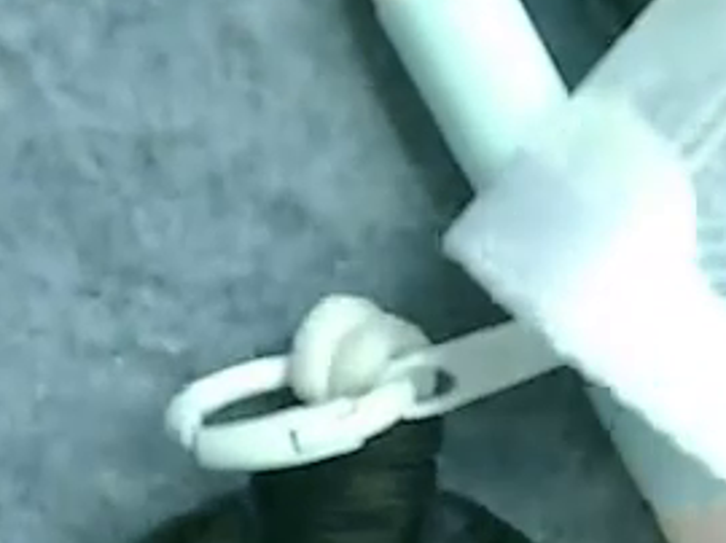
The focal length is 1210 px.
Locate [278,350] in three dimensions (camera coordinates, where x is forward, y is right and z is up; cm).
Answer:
(12.3, -0.9, -0.8)

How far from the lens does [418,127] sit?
0.393 feet

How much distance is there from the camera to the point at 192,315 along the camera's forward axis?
0.122m

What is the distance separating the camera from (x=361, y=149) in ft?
0.393

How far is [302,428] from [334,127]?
0.031m

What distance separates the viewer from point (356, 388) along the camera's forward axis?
0.357 feet

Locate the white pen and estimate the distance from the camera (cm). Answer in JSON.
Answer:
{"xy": [445, 20], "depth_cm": 11.0}

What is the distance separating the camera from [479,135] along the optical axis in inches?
4.41

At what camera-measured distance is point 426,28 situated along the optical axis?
4.36 inches

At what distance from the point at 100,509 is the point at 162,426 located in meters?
0.011

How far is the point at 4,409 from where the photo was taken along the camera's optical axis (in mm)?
123

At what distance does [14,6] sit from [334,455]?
0.052m

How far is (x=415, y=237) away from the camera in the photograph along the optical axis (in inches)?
4.78

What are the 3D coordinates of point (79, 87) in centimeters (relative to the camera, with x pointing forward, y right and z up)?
(11.8, -2.7, 1.8)
